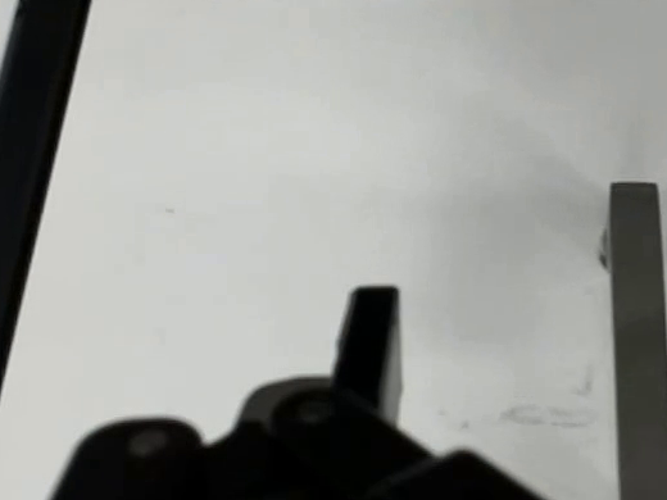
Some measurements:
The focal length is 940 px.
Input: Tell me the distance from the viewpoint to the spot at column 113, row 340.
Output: around 10.4 inches
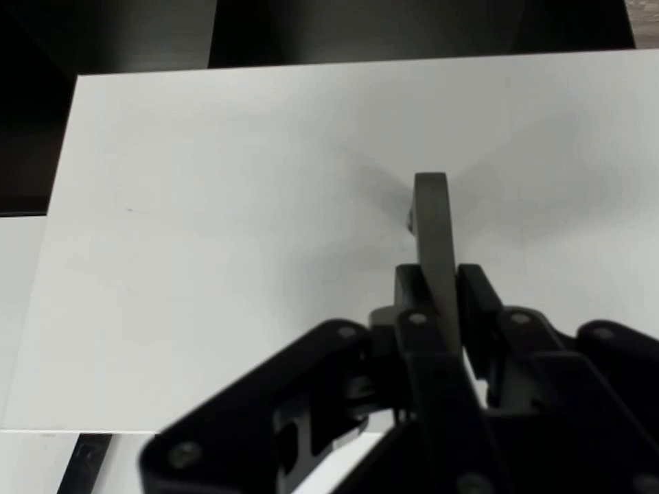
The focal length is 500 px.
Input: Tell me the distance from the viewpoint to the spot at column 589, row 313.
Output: around 7.2 inches
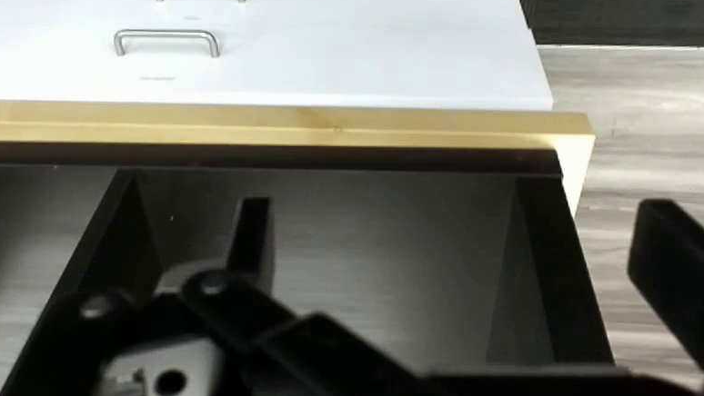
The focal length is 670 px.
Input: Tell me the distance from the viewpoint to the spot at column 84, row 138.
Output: around 24.3 inches
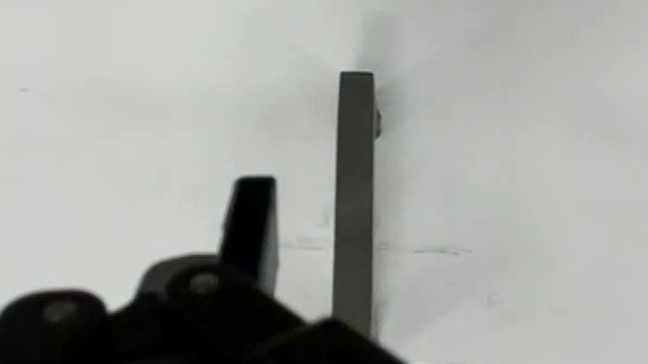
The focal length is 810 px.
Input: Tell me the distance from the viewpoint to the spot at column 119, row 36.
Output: around 12.2 inches
